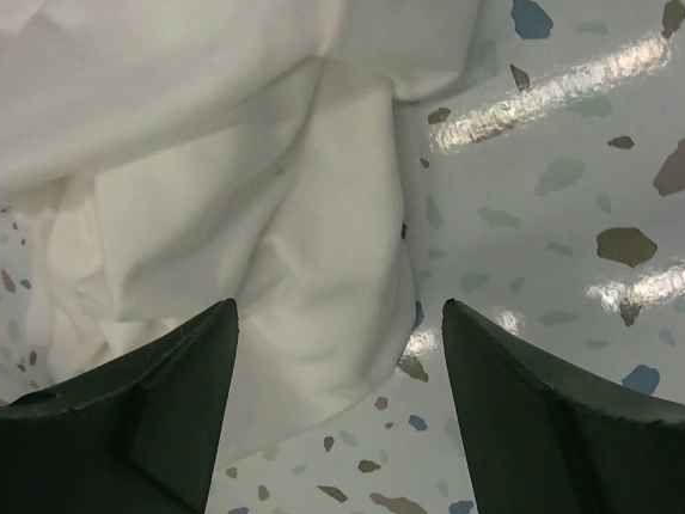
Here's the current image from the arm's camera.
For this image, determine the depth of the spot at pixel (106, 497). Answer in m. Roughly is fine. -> Roughly 0.07m.
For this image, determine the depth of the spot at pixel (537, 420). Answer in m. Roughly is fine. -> Roughly 0.08m.
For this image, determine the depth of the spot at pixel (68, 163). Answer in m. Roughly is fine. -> Roughly 0.19m.
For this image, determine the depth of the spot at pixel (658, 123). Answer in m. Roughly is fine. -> Roughly 0.18m.
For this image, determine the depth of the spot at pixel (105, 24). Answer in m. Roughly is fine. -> Roughly 0.21m.
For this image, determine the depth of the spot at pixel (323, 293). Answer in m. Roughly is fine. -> Roughly 0.24m.
